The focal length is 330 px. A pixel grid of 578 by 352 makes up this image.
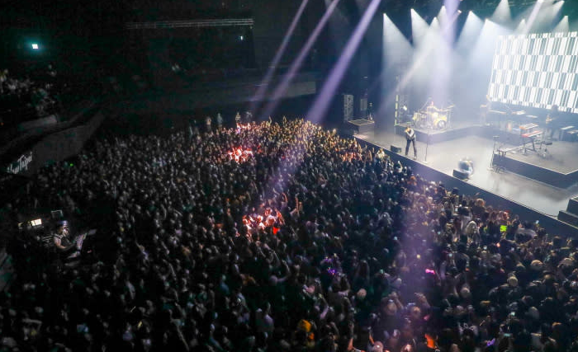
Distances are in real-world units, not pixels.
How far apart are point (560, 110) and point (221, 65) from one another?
1725 centimetres

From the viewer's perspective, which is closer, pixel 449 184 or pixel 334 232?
pixel 334 232

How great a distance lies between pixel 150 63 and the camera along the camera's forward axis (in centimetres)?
1760

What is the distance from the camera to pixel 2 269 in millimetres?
6720

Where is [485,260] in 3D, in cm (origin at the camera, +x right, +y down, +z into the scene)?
(334, 144, 552)

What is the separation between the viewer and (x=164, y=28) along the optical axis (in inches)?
689

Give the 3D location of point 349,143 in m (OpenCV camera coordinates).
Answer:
(2.42, -1.27, 13.01)

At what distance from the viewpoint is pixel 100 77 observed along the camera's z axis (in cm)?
1671

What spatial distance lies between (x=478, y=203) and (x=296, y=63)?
15.6 meters

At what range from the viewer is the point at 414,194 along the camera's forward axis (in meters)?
7.79

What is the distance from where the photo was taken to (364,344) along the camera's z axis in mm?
4346

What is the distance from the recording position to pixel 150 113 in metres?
16.3

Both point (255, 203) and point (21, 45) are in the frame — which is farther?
point (21, 45)

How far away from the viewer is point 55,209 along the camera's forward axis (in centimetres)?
808

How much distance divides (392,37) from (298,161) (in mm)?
11796

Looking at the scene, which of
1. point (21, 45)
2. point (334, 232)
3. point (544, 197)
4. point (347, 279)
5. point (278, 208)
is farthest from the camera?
point (21, 45)

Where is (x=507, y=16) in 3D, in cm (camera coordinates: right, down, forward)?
(999, -731, 1494)

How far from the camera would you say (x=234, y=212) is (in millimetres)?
7665

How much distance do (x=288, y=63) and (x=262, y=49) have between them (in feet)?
5.88

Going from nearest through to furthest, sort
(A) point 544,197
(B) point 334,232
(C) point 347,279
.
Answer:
(C) point 347,279 → (B) point 334,232 → (A) point 544,197

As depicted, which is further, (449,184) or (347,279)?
(449,184)

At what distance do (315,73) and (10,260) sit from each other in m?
16.6

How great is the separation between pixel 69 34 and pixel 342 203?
17.0 meters
